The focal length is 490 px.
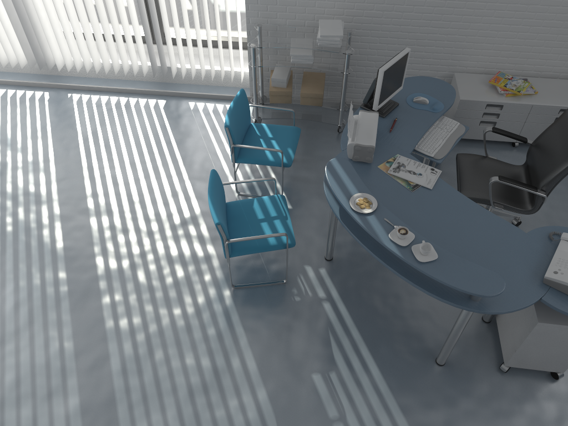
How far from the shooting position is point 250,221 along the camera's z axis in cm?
340

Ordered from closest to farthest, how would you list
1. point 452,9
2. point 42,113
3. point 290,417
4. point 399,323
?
point 290,417, point 399,323, point 452,9, point 42,113

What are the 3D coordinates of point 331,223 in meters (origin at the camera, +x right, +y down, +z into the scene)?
(0.33, 0.07, 3.35)

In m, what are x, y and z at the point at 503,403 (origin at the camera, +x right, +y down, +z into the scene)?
(1.32, 1.15, 2.96)

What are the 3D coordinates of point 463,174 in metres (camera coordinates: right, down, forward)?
(1.33, -0.29, 3.66)

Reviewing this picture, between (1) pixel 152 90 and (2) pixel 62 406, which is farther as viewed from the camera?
(1) pixel 152 90

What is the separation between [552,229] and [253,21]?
3.00 m

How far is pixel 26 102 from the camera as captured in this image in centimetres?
497

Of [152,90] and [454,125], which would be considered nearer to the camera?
[454,125]

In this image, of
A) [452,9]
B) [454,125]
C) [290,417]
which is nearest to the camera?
[290,417]

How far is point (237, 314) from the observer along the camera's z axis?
3.36 metres

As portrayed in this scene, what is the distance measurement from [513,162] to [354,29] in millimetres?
1847

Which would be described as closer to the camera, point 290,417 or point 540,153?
point 290,417

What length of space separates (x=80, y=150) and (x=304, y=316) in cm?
262

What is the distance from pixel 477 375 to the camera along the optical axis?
3075 mm

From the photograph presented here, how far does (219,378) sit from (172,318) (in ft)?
1.80

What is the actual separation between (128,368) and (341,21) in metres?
3.17

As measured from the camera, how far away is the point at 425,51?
4.44 m

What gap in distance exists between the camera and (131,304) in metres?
3.40

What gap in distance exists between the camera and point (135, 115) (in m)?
4.85

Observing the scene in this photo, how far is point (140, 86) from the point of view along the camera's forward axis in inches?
204

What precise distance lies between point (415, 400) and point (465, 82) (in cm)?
282

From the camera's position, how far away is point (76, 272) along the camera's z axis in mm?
3586
